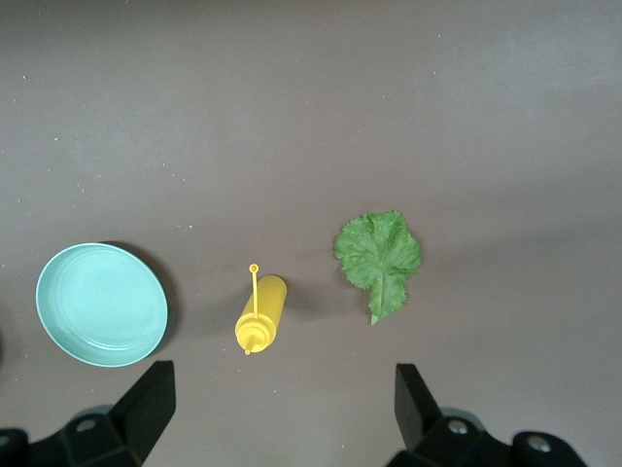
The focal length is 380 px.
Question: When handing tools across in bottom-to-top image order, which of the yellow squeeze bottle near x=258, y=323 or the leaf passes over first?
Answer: the yellow squeeze bottle

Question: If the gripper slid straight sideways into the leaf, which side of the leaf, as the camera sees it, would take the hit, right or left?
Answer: left

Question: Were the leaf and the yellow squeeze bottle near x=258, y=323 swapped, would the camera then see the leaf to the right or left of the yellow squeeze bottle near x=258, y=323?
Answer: left

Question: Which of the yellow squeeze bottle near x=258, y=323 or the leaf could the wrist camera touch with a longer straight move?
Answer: the leaf

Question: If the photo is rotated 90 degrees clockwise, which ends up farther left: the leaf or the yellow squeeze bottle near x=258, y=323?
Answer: the yellow squeeze bottle

